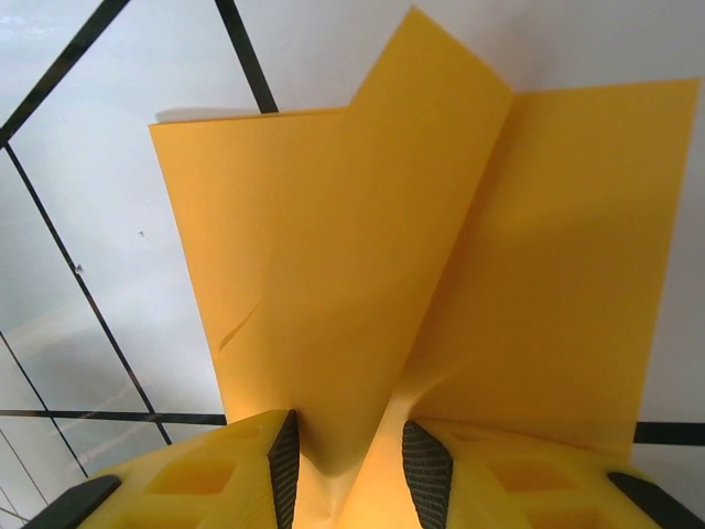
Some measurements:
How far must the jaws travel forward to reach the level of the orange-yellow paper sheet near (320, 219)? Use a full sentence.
Only counting the approach direction, the orange-yellow paper sheet near (320, 219) is forward of the fingertip plane by 7 mm.
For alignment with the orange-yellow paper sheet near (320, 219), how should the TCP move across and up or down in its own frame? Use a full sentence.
To center the orange-yellow paper sheet near (320, 219) on the tool axis, the gripper moves 8 mm left and 45 mm up.
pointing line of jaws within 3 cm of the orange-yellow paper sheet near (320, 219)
No
